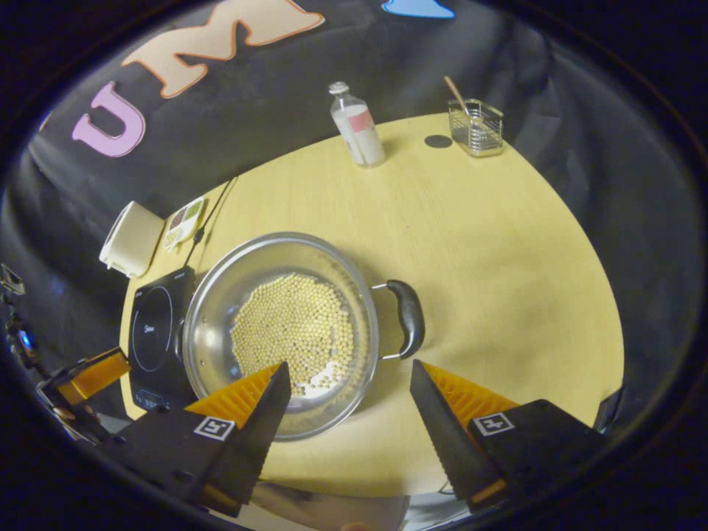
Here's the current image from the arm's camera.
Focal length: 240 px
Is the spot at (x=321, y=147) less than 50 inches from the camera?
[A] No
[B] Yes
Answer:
B
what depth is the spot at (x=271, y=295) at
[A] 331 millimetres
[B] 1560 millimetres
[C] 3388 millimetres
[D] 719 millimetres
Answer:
A
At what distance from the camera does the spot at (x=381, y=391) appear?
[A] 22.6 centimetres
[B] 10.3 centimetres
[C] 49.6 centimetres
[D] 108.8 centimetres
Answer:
A
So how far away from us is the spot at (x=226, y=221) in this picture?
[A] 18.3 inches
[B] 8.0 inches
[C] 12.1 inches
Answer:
A
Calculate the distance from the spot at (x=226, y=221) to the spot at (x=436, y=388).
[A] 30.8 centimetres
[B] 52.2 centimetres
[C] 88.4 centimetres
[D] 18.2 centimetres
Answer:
B
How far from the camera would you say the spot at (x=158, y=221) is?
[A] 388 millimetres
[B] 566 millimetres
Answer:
B
